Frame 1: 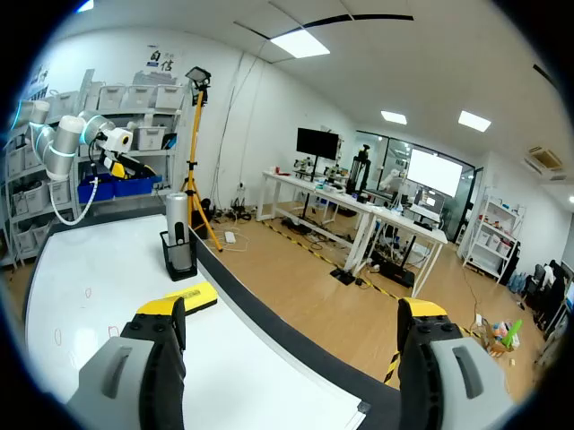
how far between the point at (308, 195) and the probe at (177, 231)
about 8.5 feet
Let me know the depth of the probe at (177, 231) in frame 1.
about 1.2 feet
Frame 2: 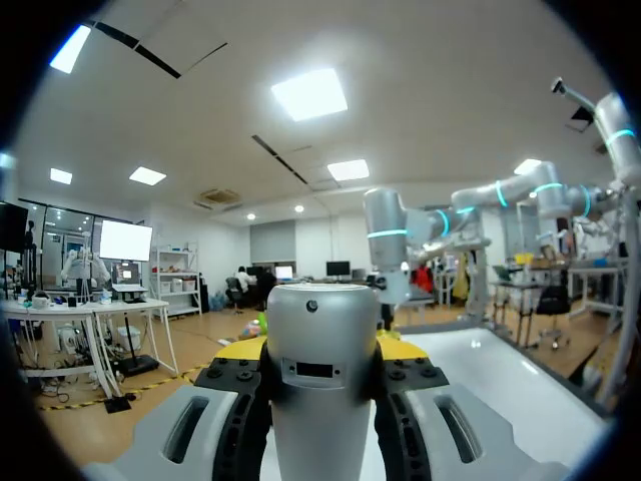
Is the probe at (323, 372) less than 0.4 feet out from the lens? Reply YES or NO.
YES
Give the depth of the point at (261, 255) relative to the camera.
about 18.3 feet
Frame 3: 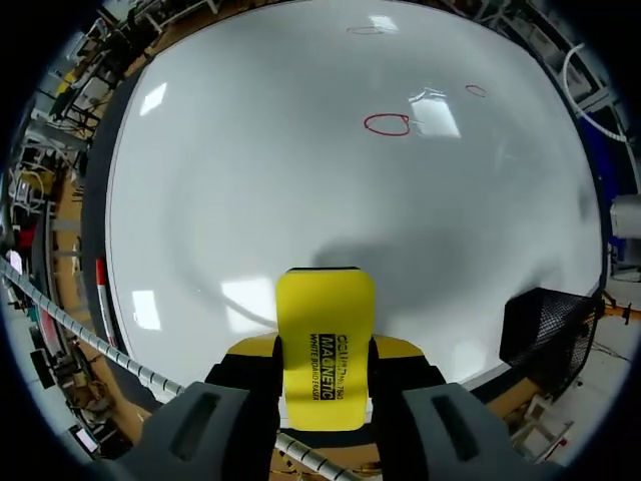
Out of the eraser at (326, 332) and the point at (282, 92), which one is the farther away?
the point at (282, 92)
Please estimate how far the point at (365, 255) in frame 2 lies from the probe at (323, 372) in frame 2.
about 16.2 feet
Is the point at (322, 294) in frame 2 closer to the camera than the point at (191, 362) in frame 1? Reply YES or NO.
YES
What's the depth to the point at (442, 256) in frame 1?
about 9.3 feet
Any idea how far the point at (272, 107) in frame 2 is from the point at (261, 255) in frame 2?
about 14.1 feet
